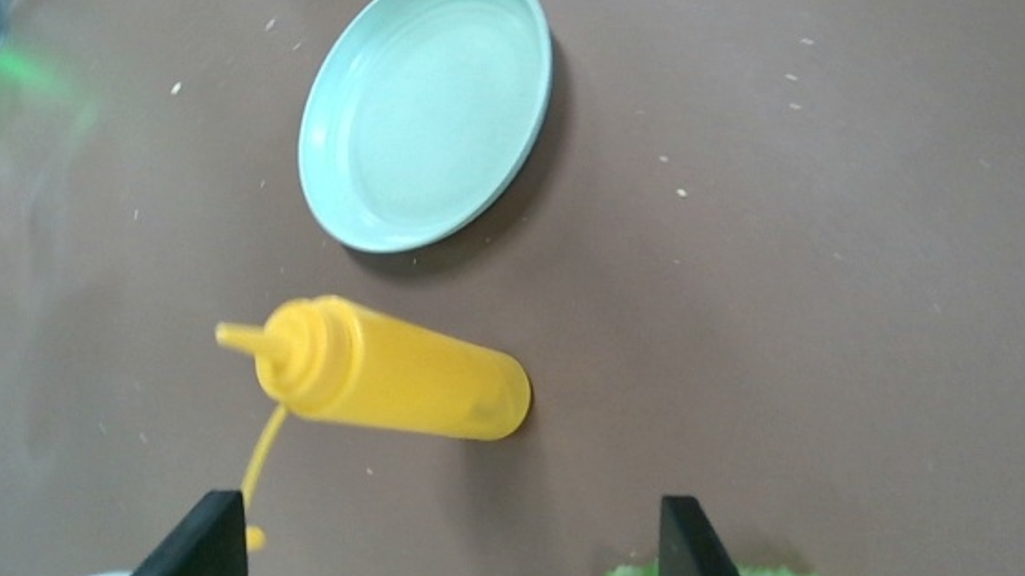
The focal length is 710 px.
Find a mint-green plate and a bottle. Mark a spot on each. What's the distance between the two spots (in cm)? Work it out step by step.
Mint-green plate: at (431, 92), depth ~ 46.8 cm
Bottle: at (332, 360), depth ~ 25.6 cm
Difference in the image plane ~ 14.7 cm
Depth difference = 46.8 - 25.6 = 21.2 cm
Total distance = sqrt(difference in the image plane**2 + depth difference**2) = sqrt(14.7**2 + 21.2**2) = 25.8 cm
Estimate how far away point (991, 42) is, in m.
0.303
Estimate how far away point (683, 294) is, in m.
0.345
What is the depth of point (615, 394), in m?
0.349
